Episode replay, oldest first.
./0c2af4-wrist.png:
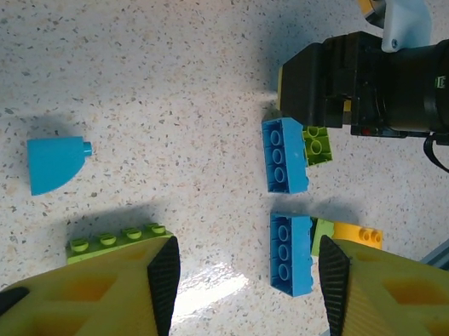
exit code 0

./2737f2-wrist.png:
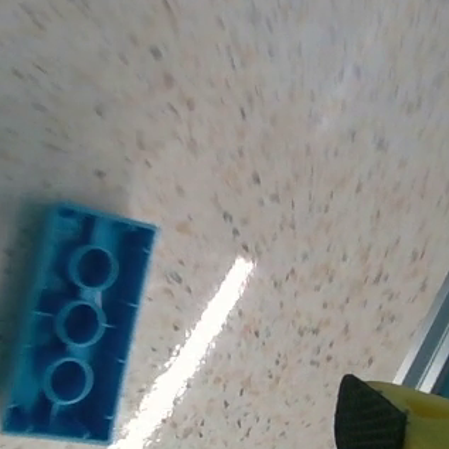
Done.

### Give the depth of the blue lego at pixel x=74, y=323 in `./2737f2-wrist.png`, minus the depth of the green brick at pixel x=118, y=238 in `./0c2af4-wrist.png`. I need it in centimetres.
-5.5 cm

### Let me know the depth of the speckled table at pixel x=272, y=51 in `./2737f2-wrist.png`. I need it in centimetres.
20.5 cm

